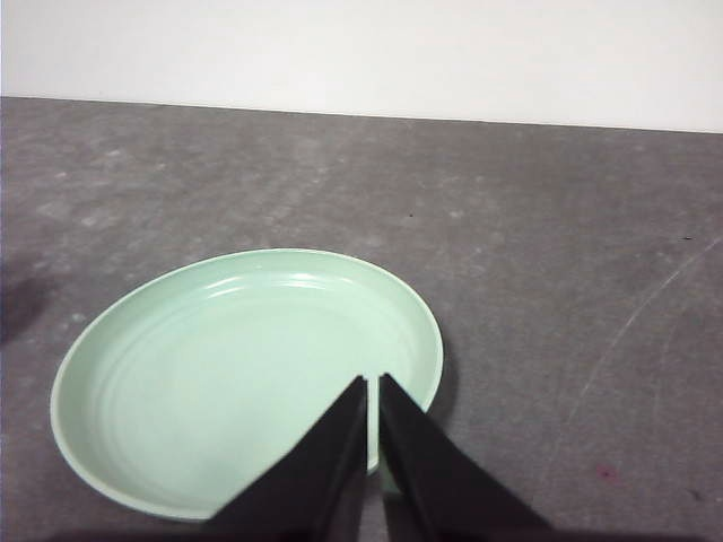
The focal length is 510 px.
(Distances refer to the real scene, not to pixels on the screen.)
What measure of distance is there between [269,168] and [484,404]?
0.383 m

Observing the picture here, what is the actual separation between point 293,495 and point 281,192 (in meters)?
0.456

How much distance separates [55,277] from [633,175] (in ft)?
1.761

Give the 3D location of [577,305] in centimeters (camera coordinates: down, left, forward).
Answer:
(2.4, -14.0, 34.6)

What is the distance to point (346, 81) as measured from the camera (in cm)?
70.4

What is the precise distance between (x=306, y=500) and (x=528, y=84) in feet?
2.222

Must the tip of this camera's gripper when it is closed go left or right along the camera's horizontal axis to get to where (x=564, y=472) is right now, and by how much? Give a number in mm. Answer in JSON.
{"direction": "right", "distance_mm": 89}

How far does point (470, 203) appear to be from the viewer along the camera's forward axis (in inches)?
18.93

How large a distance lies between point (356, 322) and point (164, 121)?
52.9 centimetres

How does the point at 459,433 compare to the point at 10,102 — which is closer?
the point at 459,433

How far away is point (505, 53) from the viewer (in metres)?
0.644

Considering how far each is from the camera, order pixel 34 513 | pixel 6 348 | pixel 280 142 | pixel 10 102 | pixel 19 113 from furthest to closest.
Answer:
pixel 10 102
pixel 19 113
pixel 280 142
pixel 6 348
pixel 34 513

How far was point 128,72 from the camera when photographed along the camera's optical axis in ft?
2.517

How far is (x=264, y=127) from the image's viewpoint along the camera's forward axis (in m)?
0.686

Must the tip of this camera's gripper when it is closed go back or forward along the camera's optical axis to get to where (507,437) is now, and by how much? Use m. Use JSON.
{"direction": "forward", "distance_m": 0.132}

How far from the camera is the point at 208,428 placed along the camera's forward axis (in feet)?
0.848

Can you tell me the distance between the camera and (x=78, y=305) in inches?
13.93

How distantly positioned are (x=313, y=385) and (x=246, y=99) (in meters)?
0.584

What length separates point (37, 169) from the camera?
566 millimetres

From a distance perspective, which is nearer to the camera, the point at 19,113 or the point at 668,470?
the point at 668,470

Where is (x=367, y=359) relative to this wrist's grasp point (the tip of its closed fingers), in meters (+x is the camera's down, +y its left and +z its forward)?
(0.023, 0.003, 0.173)

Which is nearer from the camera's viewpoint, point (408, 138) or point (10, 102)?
point (408, 138)

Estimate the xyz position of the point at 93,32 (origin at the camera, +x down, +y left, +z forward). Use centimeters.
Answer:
(-34.7, 40.5, 74.6)

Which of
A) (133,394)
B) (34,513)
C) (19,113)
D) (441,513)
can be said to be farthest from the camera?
(19,113)

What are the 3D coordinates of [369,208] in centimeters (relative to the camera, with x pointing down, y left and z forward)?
(-5.7, 0.1, 47.7)

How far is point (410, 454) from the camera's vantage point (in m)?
0.084

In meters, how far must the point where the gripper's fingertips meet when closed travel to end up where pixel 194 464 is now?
0.158
